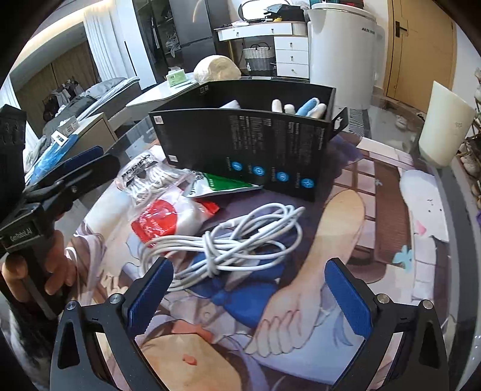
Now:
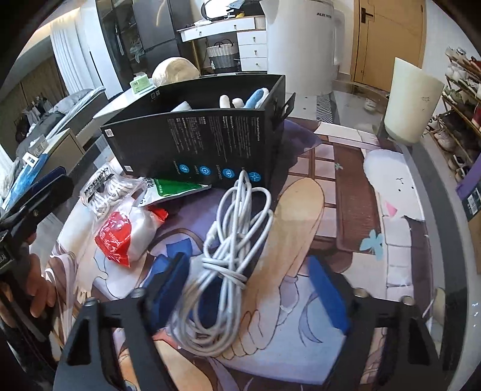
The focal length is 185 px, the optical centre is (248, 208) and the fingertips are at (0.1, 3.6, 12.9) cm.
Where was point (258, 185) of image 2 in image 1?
[309, 192]
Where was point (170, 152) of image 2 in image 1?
[224, 148]
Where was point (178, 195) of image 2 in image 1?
[230, 191]
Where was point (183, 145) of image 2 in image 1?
[241, 143]
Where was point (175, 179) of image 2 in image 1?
[223, 175]
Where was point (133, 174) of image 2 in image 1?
[177, 165]
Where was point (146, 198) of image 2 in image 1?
[196, 189]
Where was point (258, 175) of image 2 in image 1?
[312, 182]
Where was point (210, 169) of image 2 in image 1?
[265, 170]
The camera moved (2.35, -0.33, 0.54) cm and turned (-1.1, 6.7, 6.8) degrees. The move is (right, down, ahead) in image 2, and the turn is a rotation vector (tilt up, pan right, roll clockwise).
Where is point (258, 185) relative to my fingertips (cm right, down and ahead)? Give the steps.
Match in image 1: (309, 192)
Lens distortion: too large to triangulate
Estimated depth ≈ 15.2 cm
Right of the camera = (x − centre x) × depth ÷ focal length = (258 − 248) × 15.2 ÷ 185 = 0.8 cm
Down from the camera = (y − centre y) × depth ÷ focal length = (185 − 208) × 15.2 ÷ 185 = -1.9 cm
From the fingertips = (right, down, depth) − fingertips = (0.8, -1.9, 15.2) − (0.1, 3.6, 12.9) = (0.7, -5.5, 2.3) cm
Between the fingers? no
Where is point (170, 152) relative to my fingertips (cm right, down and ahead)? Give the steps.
Match in image 1: (224, 148)
Lens distortion: too large to triangulate
Estimated depth ≈ 14.5 cm
Right of the camera ≈ -6.8 cm
Down from the camera ≈ -4.9 cm
From the fingertips = (right, down, depth) − fingertips = (-6.8, -4.9, 14.5) − (0.1, 3.6, 12.9) = (-6.9, -8.5, 1.6) cm
Between the fingers? no
